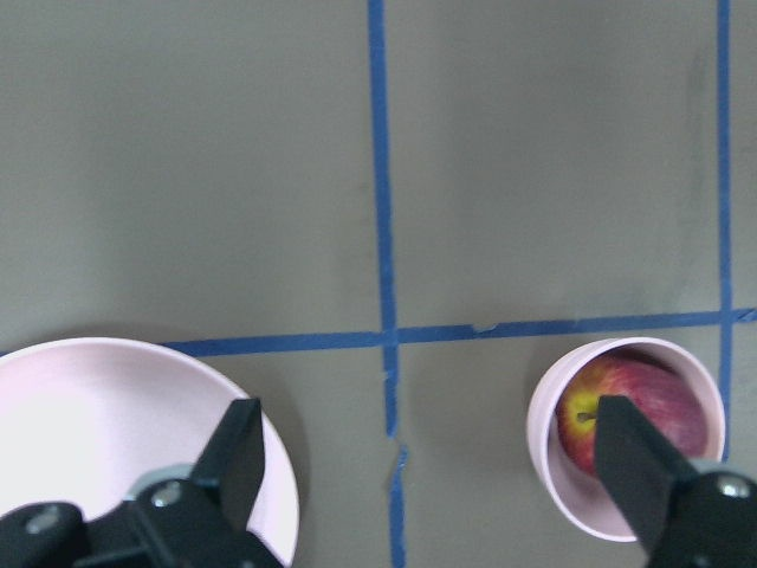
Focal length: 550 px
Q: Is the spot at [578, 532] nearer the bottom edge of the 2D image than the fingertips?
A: Yes.
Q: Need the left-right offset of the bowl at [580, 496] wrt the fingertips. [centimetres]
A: 10 cm to the right.
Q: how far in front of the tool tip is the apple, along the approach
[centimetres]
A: 15 cm.
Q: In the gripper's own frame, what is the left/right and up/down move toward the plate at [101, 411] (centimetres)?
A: 17 cm to the left, 6 cm down.
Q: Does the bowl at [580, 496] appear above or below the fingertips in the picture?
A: Below.
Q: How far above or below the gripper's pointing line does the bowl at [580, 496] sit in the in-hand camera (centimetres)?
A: 12 cm down.
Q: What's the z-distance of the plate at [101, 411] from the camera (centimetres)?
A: 30 cm.
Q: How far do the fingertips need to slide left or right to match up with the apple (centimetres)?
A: 14 cm to the right.
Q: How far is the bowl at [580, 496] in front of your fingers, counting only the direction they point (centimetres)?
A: 15 cm.
